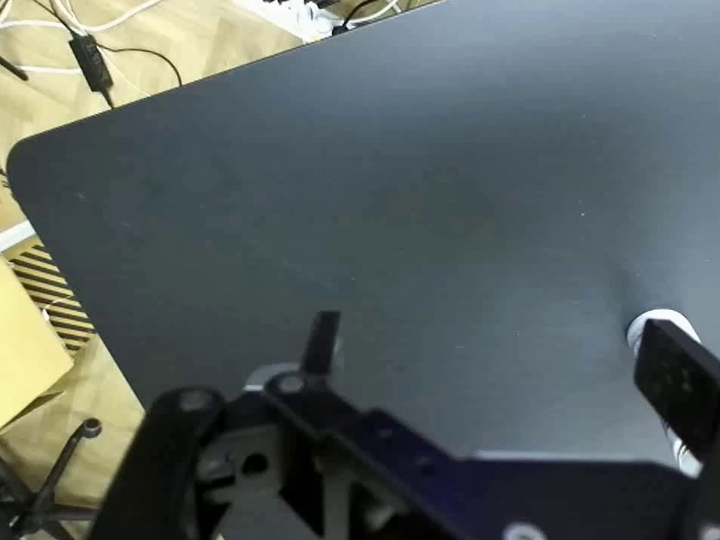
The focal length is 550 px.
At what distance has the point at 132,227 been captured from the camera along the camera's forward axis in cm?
62.5

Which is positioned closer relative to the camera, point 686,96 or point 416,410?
point 686,96

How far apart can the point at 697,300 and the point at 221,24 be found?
1426 mm

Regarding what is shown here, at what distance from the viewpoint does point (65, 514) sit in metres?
2.449

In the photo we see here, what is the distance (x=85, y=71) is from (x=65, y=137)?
1.082m

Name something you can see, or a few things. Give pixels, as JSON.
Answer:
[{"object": "can", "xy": [664, 318]}]

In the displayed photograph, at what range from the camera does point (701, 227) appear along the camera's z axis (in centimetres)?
49.8

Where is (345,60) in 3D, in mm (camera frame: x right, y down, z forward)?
(-13, -187, 496)

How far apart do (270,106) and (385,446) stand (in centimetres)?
48.7

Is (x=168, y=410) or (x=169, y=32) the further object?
(x=169, y=32)

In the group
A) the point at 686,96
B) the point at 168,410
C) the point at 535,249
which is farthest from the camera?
the point at 535,249

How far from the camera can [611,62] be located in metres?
0.450

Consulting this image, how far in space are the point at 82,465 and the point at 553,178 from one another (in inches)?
102.01

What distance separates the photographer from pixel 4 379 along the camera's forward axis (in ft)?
5.594

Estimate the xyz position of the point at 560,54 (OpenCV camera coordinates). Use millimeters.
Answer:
(168, -181, 455)

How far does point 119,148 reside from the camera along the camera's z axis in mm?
590

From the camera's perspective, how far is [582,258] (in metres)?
0.534

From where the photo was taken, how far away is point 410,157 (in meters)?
0.522
